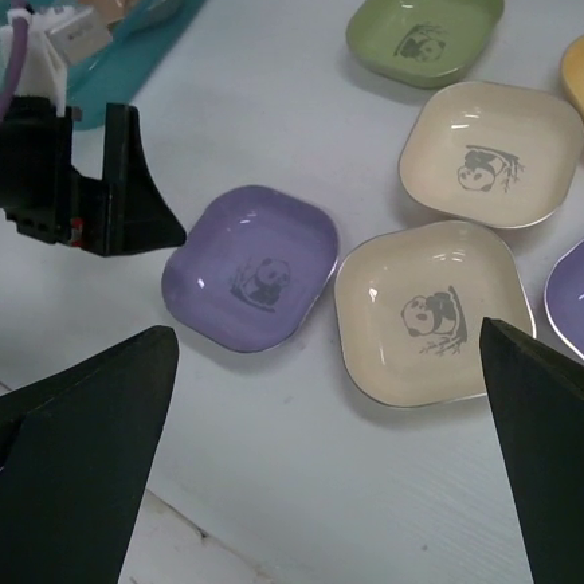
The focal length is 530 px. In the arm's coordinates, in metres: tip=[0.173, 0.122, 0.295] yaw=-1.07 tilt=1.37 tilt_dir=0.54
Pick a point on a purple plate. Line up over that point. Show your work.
Purple plate: at (253, 267)
Where the gripper would land: (418, 465)
Offset right in the picture ≈ -0.138 m
Offset up in the picture ≈ 0.175 m
Picture right, in the arm's axes = (cos(yaw), sin(yaw)) = (cos(-1.07), sin(-1.07)) = (0.480, -0.877)
Picture up, in the arm's axes = (-sin(yaw), cos(yaw)) = (0.877, 0.480)
Move = offset right × picture right + offset up × picture up = -0.138 × (0.480, -0.877) + 0.175 × (0.877, 0.480) = (0.087, 0.205) m
New position = tip + move = (0.173, 0.122) + (0.087, 0.205) = (0.260, 0.327) m
Length of the move = √(0.087² + 0.205²) = 0.223 m
Lined up to begin with (within 0.02 m)? 0.223 ≥ 0.02, so no
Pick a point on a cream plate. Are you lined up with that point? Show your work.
Cream plate: at (416, 289)
Where the gripper would land: (418, 465)
Offset right in the picture ≈ 0.009 m
Offset up in the picture ≈ 0.139 m
Picture right, in the arm's axes = (cos(yaw), sin(yaw)) = (cos(-1.07), sin(-1.07)) = (0.480, -0.877)
Picture up, in the arm's axes = (-sin(yaw), cos(yaw)) = (0.877, 0.480)
Move = offset right × picture right + offset up × picture up = 0.009 × (0.480, -0.877) + 0.139 × (0.877, 0.480) = (0.126, 0.059) m
New position = tip + move = (0.173, 0.122) + (0.126, 0.059) = (0.299, 0.181) m
Length of the move = √(0.126² + 0.059²) = 0.139 m
Lined up (within 0.02 m)? 0.139 ≥ 0.02, so no
